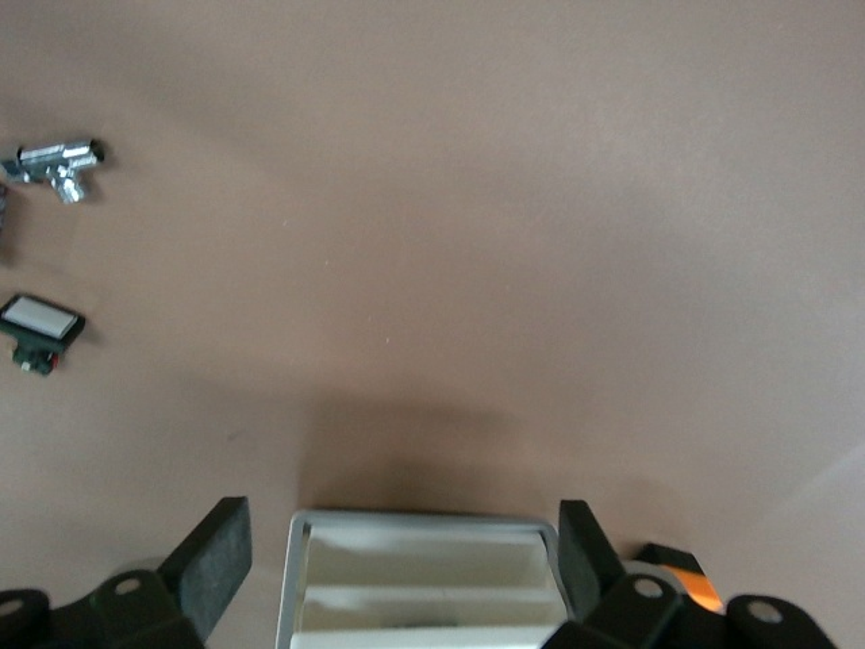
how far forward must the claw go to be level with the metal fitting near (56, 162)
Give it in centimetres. 18.6 centimetres
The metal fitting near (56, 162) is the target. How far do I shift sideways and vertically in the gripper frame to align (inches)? 9.3 inches left and 6.1 inches up
